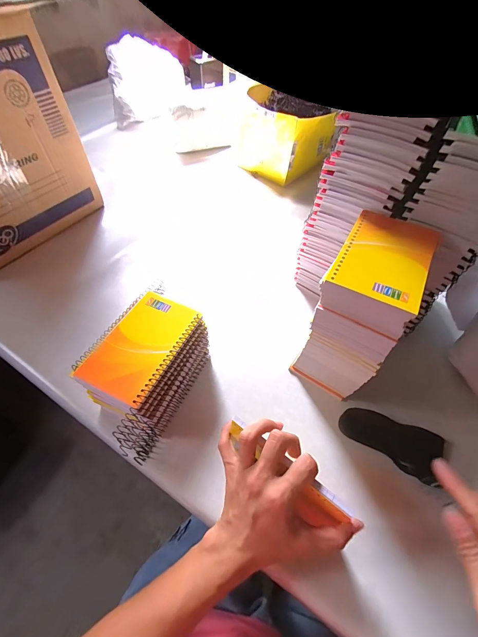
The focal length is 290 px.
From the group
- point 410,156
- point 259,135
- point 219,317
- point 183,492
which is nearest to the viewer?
point 410,156

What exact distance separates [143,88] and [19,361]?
2.706 feet

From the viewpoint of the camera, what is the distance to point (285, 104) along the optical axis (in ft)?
2.103

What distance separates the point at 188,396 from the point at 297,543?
198mm

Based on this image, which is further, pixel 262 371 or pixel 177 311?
pixel 262 371

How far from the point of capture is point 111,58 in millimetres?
788

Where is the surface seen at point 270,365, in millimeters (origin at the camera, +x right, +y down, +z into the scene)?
(46, 69, 432)

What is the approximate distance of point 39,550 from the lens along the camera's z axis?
0.923 meters

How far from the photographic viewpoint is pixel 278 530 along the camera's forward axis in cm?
25.1

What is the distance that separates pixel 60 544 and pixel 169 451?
0.950m

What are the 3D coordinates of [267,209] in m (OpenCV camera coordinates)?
(0.064, -0.244, 0.661)

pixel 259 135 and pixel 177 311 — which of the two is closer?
pixel 177 311

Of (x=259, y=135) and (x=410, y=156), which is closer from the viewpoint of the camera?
(x=410, y=156)

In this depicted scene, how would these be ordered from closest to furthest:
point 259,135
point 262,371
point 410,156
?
1. point 410,156
2. point 262,371
3. point 259,135

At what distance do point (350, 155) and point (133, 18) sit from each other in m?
1.334

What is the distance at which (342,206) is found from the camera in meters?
0.365

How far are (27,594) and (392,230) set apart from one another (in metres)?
1.328

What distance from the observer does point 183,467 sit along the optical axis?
340 millimetres

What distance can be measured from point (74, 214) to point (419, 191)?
22.82 inches

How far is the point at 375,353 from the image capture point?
301mm

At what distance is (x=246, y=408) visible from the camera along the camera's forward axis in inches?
15.14

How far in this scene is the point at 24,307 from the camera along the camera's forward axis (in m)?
0.453

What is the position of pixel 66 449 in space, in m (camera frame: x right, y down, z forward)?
(-0.627, 0.477, 1.073)
